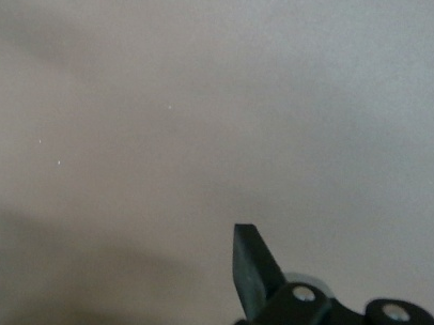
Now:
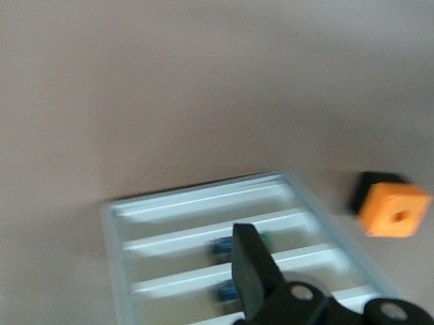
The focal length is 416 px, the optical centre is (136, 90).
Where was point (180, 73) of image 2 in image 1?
[118, 192]
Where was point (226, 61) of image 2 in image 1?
[188, 192]
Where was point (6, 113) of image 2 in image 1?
out of view
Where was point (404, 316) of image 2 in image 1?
on the gripper
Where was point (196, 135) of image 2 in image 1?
[124, 280]
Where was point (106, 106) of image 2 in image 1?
[3, 210]
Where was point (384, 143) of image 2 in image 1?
out of view
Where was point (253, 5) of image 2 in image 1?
[245, 126]
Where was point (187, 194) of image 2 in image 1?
out of view
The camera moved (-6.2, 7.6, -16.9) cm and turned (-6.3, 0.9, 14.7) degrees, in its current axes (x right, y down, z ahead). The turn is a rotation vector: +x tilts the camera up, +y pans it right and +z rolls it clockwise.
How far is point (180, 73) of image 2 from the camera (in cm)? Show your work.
Same point in image 1: (118, 192)
Lens distortion: small
Without the rotation = (118, 192) rotated by (6.3, -0.9, -14.7) degrees = (132, 147)
Shift in y = 147 − 73 = 74 px
Pixels from centre = 147 − 90 = 57 px
Depth = (focal length × move down − pixels from centre × move ahead) ÷ shift = (416 × 7.6 − 57 × (-16.9)) ÷ 74 = (3161.6 − (-963.3)) ÷ 74 = 4124.9 ÷ 74 = 55.7 cm
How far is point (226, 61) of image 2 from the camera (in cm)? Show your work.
Same point in image 1: (188, 192)
Lens distortion: small
Without the rotation = (188, 192) rotated by (6.3, -0.9, -14.7) degrees = (198, 130)
Shift in y = 130 − 61 = 69 px
Pixels from centre = 130 − 90 = 40 px
Depth = (focal length × move down − pixels from centre × move ahead) ÷ shift = (416 × 7.6 − 40 × (-16.9)) ÷ 69 = (3161.6 − (-676)) ÷ 69 = 3837.6 ÷ 69 = 55.6 cm
